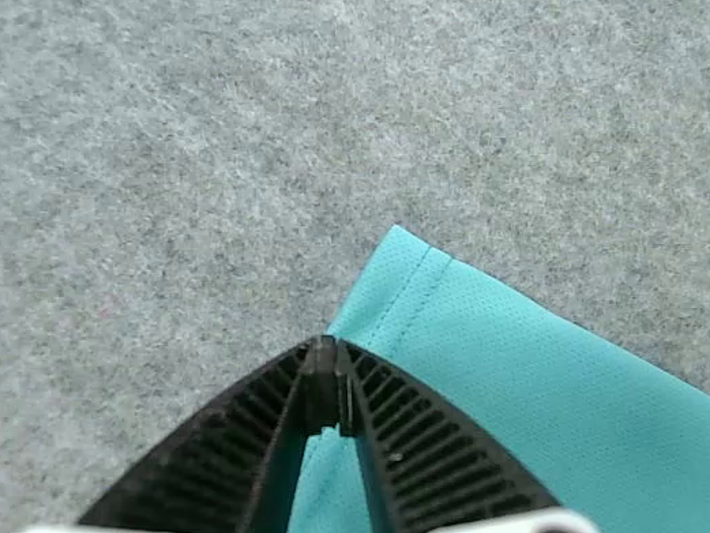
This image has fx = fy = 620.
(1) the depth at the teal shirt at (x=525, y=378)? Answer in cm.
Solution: 15.8 cm
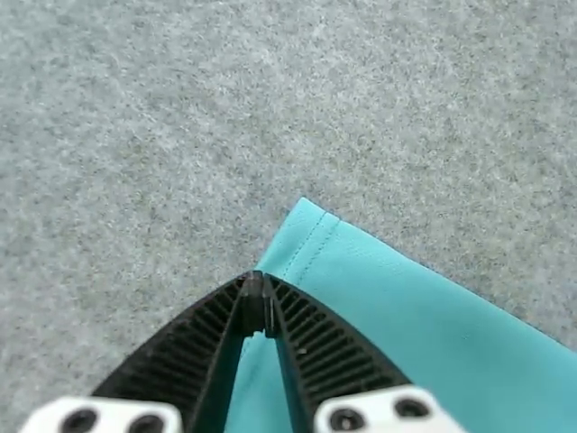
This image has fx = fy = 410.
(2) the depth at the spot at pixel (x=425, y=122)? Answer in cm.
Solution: 19.2 cm
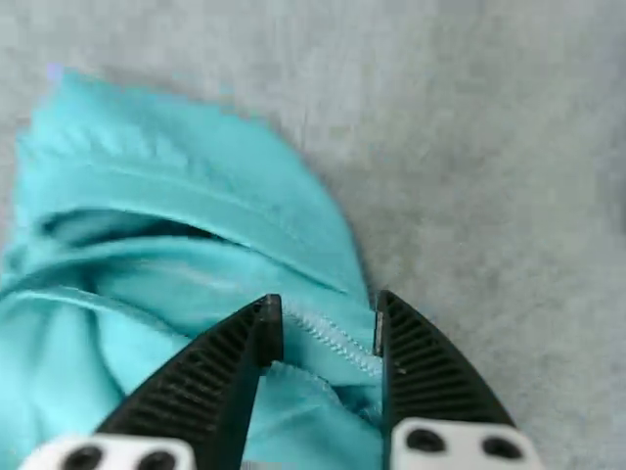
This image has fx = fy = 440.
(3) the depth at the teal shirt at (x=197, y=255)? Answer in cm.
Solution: 16.0 cm
